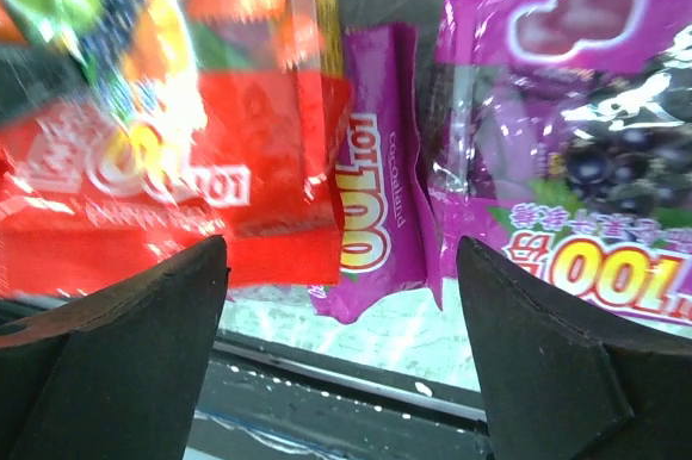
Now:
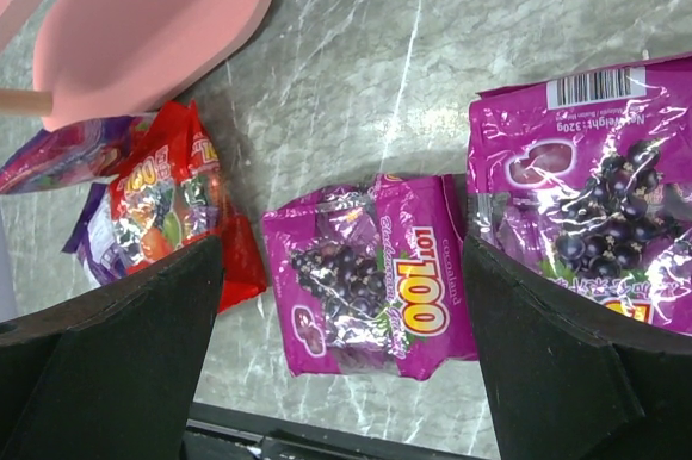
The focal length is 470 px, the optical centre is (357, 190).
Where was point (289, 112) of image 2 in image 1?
out of view
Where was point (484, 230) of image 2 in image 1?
[456, 126]
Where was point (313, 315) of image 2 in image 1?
hidden
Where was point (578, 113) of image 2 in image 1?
out of view
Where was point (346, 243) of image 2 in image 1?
hidden
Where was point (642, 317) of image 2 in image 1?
[666, 273]
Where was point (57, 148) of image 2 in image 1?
out of view
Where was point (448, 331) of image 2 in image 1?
[387, 264]
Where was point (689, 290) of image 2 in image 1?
out of view
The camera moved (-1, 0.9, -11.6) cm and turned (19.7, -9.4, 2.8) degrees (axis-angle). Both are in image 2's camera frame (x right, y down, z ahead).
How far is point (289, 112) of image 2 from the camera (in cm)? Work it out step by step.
In image 1: out of view, so can't triangulate
Estimated depth ~ 42.0 cm
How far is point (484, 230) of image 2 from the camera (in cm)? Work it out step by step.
In image 1: (456, 126)
Lens distortion: small
Without the rotation = (456, 126) rotated by (-19.7, 9.4, -2.8) degrees = (543, 283)
Parallax in x = 543 - 484 = 59 px
Pixels from centre = 543 - 357 = 186 px
Depth = (focal length * move right - pixels from centre * move ahead) / parallax = (470 * (-1) - 186 * (-11.6)) / 59 = (-470 - (-2157.6)) / 59 = 1687.6 / 59 = 28.6 cm
